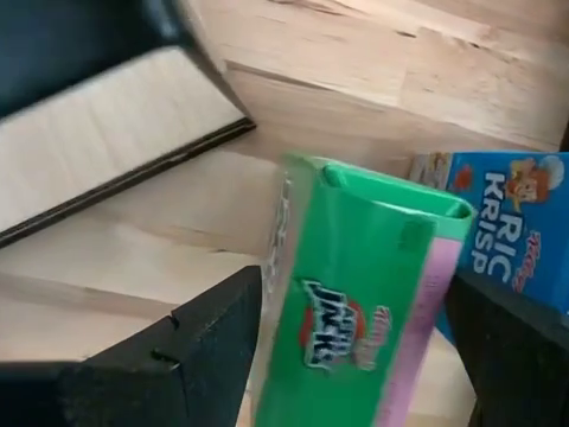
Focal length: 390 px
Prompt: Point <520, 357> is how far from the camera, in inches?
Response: approx. 2.6 inches

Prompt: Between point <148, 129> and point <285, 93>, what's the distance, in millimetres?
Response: approx. 76 millimetres

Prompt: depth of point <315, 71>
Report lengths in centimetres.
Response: approx. 20.2 centimetres

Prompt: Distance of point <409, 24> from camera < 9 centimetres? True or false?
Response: false

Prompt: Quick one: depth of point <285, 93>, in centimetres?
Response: approx. 20.4 centimetres

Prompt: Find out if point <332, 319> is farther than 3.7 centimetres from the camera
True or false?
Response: true

